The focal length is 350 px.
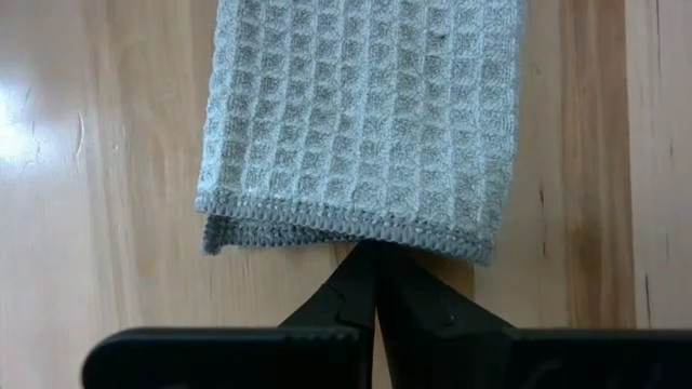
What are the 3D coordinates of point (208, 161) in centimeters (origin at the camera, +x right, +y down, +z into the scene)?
(-3.5, -0.9, 8.8)

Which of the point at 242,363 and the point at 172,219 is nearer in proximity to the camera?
the point at 242,363

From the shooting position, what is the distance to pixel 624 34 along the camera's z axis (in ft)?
0.303

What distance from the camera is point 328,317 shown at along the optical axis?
60 mm

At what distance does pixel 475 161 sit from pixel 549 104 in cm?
3.1

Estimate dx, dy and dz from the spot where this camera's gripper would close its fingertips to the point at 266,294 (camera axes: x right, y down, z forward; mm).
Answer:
(-36, 11, 0)

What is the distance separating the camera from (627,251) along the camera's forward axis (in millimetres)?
94

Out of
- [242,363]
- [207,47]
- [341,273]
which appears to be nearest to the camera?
[242,363]

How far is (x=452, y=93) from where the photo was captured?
0.088m

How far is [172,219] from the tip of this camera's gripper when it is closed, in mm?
69

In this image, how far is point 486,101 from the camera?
8.8 cm

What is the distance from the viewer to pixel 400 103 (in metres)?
0.087

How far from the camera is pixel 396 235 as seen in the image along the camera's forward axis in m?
0.085

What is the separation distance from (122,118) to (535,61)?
128 millimetres

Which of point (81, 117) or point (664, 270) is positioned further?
point (81, 117)

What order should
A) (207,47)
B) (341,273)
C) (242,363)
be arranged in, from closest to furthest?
(242,363)
(341,273)
(207,47)

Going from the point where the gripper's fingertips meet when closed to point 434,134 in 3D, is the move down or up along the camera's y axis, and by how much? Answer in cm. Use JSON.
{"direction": "up", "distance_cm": 3.5}

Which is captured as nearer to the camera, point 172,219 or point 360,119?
point 360,119

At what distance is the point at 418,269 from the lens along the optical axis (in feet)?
0.273

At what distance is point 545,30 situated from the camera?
0.095 metres

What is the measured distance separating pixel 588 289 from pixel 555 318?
1.2cm

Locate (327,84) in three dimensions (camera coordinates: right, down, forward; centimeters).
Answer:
(-0.5, -2.8, 8.8)

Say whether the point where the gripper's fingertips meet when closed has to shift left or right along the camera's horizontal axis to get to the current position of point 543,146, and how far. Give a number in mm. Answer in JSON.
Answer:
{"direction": "right", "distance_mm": 44}

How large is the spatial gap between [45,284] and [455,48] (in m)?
0.153

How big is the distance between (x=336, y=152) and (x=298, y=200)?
0.049 feet

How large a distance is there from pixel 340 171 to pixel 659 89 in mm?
87

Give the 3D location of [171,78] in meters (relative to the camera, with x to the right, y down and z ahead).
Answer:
(-0.057, -0.038, 0.111)
